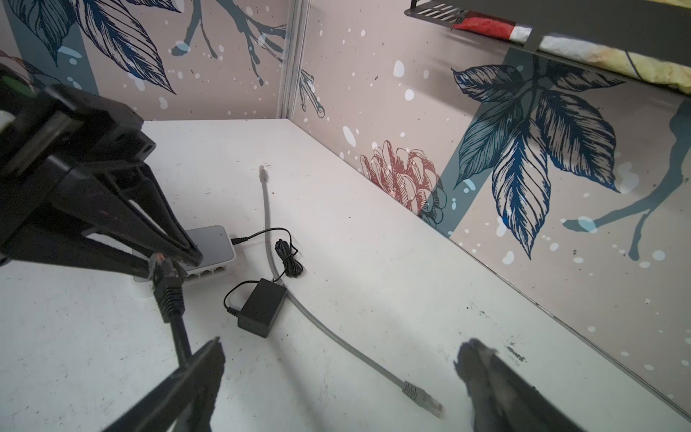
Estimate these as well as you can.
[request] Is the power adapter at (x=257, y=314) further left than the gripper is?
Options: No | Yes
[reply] Yes
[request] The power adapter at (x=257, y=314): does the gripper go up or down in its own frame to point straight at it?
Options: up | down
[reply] down
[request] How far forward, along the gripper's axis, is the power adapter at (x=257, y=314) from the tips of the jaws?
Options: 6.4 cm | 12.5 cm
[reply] 12.5 cm
